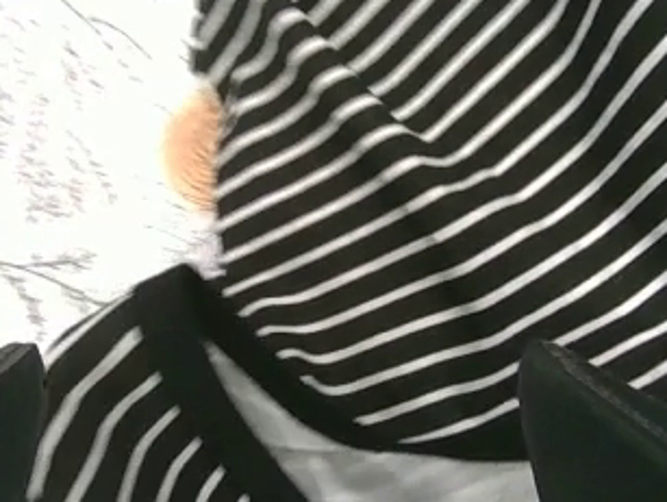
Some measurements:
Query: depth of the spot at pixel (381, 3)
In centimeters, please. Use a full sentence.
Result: The z-distance from the camera to the spot at pixel (381, 3) is 21.3 centimeters.
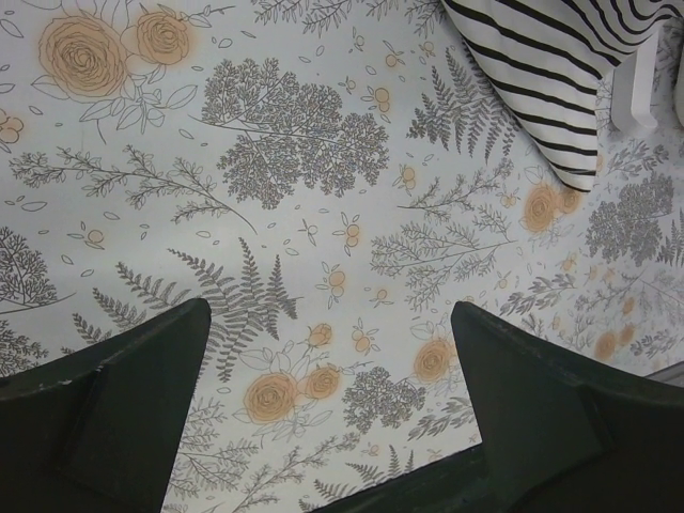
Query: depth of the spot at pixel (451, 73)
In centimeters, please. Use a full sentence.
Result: The z-distance from the camera to the spot at pixel (451, 73) is 31.0 centimeters.
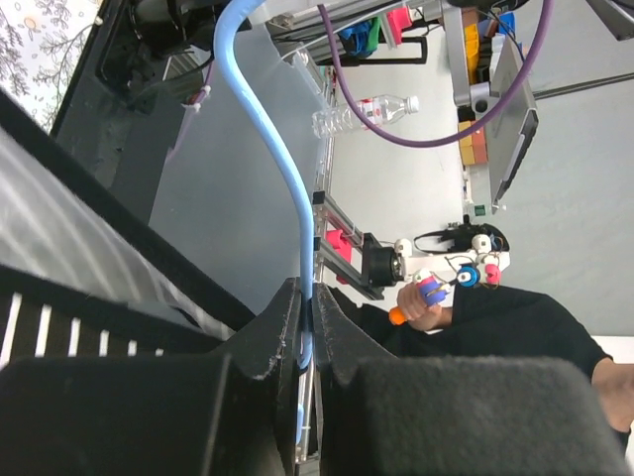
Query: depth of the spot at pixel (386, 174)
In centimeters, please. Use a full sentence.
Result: The z-distance from the camera to the spot at pixel (386, 174) is 239.6 centimeters.
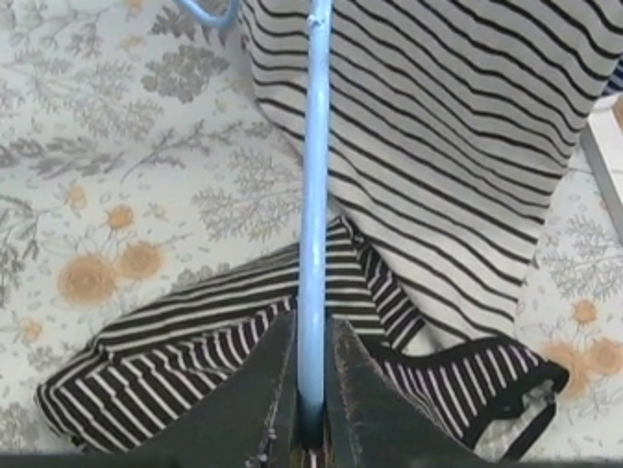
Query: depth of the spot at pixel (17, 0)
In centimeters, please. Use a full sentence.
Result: The z-distance from the camera to the spot at pixel (17, 0) is 61.9 centimeters.
